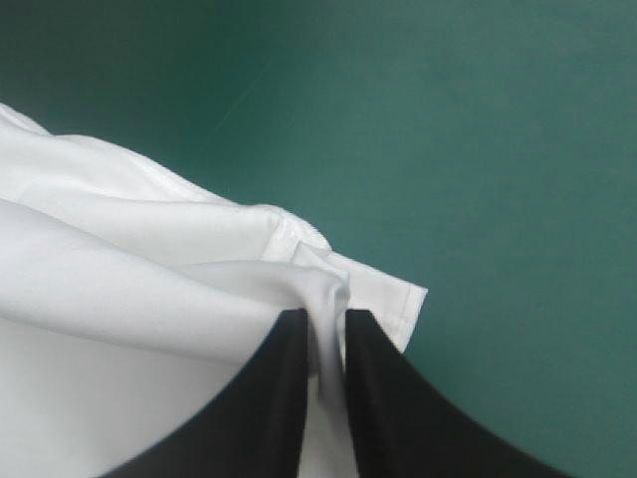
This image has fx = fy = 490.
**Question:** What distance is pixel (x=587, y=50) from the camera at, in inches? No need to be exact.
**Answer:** 10 inches.

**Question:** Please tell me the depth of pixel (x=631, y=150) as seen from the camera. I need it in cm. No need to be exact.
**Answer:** 23 centimetres.

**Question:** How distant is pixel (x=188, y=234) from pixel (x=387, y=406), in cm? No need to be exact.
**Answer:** 14 centimetres.

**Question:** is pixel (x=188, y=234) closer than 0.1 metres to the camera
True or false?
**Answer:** False.

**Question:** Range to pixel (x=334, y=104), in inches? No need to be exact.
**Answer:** 10 inches.

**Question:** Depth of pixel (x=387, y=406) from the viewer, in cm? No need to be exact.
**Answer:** 8 centimetres.

